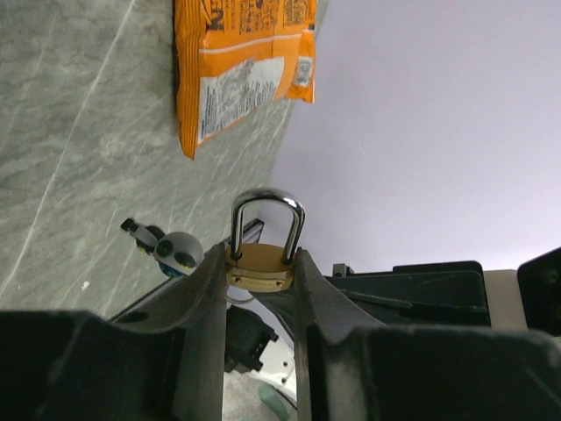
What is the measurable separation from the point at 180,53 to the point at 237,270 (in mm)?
231

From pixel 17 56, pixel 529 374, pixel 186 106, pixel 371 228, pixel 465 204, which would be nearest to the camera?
pixel 529 374

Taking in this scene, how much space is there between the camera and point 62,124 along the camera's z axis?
0.227 metres

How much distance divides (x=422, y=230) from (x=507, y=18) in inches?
14.43

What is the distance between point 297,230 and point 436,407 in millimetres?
102

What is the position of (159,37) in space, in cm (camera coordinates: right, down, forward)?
(-9.5, -13.9, 26.9)

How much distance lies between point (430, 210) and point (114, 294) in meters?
0.547

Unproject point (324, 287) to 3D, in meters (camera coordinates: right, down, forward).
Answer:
(0.013, 0.021, 0.098)

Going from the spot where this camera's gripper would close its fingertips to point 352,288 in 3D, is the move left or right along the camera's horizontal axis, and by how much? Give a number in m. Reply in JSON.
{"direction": "right", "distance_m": 0.045}

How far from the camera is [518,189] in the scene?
581 mm

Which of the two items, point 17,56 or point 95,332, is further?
point 17,56

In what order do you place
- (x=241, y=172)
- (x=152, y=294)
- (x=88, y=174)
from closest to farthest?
(x=88, y=174) < (x=152, y=294) < (x=241, y=172)

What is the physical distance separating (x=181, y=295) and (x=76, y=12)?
0.679ft

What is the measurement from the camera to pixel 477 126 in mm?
575

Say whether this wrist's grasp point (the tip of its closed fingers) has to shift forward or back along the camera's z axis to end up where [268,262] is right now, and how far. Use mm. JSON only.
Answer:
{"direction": "back", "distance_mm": 29}

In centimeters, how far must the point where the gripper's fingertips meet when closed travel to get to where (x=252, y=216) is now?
56.6

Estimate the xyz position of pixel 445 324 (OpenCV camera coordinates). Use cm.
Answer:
(8.9, 6.0, 18.2)

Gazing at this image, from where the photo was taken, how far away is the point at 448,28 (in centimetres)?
54.8

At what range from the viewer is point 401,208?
2.170ft

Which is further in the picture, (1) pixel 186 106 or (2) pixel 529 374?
(1) pixel 186 106

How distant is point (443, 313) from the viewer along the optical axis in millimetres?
180

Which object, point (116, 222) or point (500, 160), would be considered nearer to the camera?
point (116, 222)

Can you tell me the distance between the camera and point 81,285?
31.6 centimetres

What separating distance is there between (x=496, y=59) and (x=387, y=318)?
548 millimetres

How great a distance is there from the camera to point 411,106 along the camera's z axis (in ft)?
1.973

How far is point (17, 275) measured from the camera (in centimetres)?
24.7

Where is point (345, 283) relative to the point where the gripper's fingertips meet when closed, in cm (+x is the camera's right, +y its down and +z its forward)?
(4.1, 2.0, 3.4)
